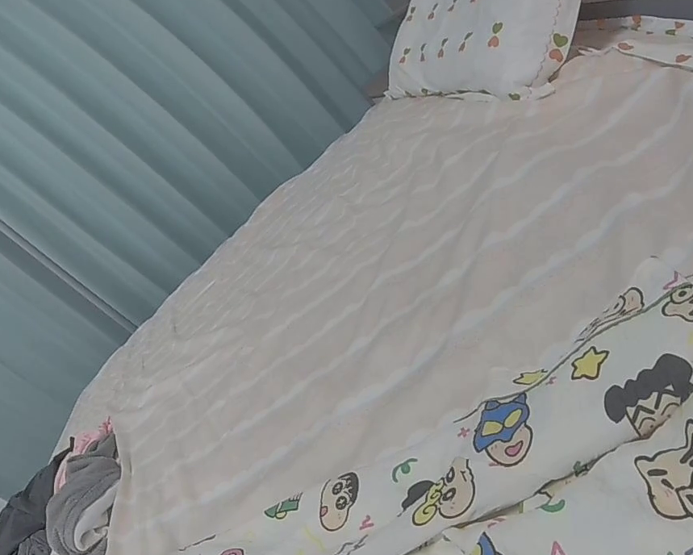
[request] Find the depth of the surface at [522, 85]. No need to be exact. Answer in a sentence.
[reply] The surface at [522, 85] lies at roughly 0.64m from the camera.
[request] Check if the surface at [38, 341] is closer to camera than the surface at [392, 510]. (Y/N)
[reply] N.
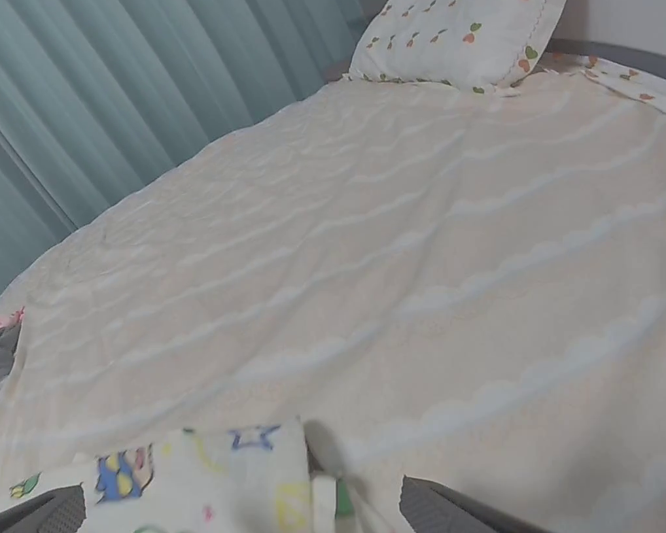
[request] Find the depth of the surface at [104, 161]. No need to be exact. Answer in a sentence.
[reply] The surface at [104, 161] lies at roughly 1.23m from the camera.
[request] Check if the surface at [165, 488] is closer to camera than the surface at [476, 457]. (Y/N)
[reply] Y.
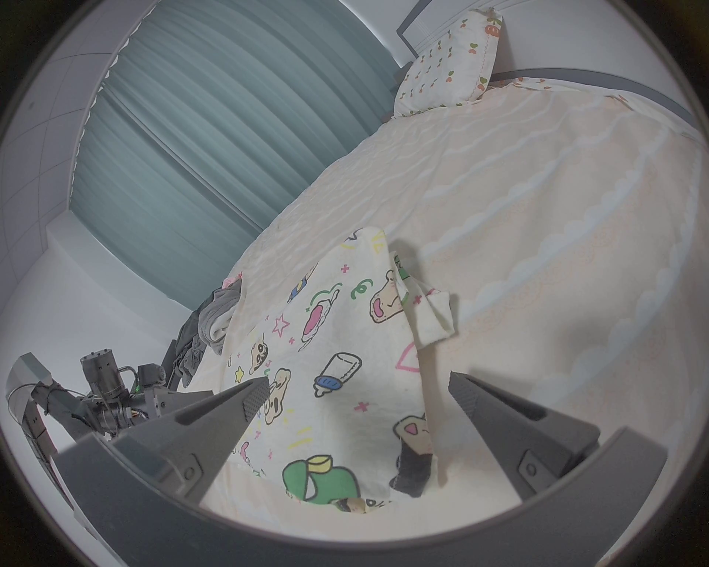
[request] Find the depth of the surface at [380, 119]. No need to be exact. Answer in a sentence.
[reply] The surface at [380, 119] lies at roughly 1.15m from the camera.
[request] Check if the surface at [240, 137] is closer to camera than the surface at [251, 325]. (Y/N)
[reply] N.
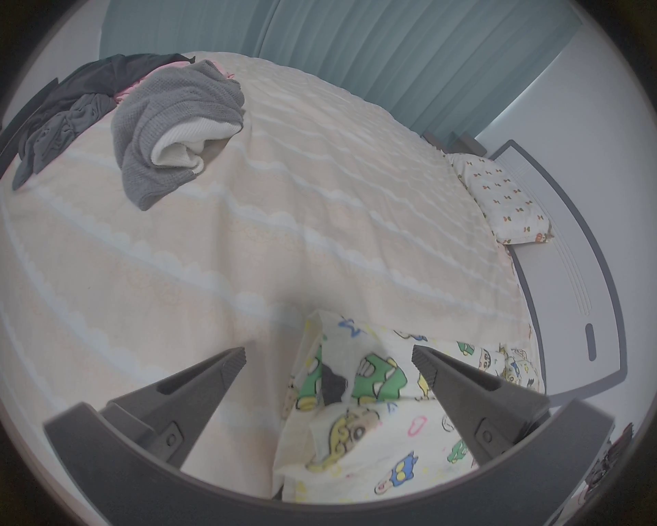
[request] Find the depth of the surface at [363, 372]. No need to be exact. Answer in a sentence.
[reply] The surface at [363, 372] lies at roughly 0.11m from the camera.
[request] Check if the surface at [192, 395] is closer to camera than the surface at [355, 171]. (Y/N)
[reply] Y.
